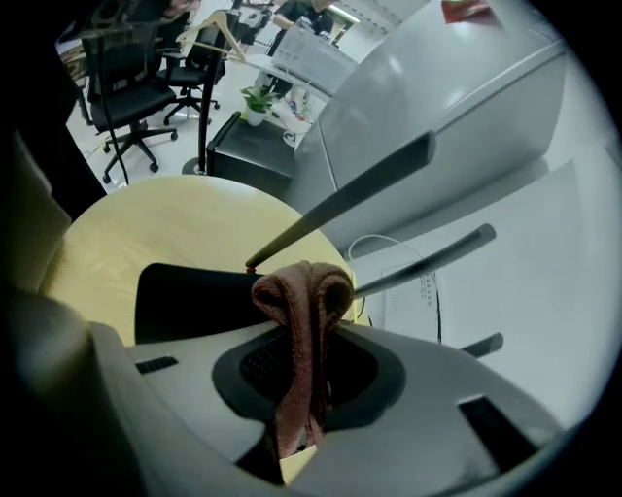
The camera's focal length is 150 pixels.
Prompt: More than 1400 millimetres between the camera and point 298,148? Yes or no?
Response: No.

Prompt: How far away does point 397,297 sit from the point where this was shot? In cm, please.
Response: Its depth is about 46.8 centimetres.

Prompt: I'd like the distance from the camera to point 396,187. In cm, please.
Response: It's about 41.8 centimetres away.

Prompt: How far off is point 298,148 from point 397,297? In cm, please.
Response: Just about 85.5 centimetres.

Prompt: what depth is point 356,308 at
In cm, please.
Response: It's roughly 26.4 centimetres from the lens.

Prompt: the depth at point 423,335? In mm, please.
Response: It's about 339 millimetres away.

